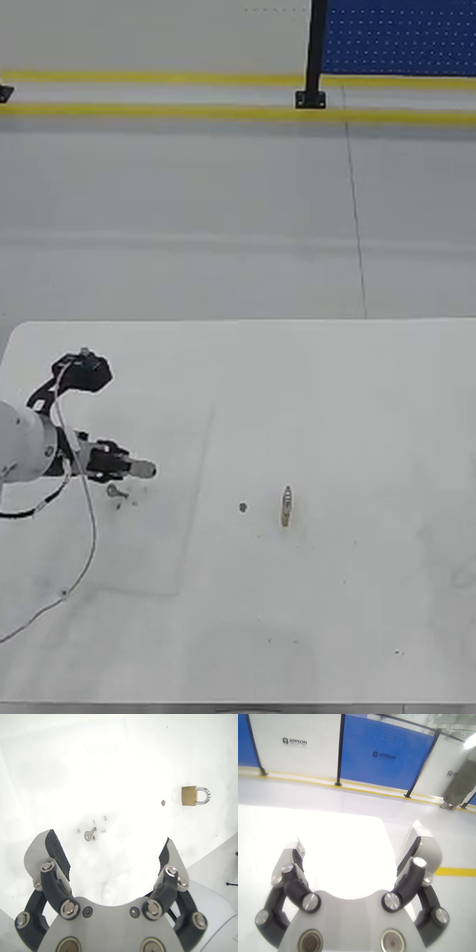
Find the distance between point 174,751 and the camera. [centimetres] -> About 23.6 cm from the camera.
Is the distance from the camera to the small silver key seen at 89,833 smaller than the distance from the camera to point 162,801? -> Yep
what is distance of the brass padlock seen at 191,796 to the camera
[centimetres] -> 25.2 cm from the camera.
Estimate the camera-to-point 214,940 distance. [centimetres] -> It's 26.6 cm away.
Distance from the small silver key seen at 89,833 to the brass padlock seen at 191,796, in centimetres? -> Roughly 24.3 cm.
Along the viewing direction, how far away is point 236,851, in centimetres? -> It's 180.0 cm away.
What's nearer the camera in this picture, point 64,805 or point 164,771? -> Point 64,805 is nearer the lens.
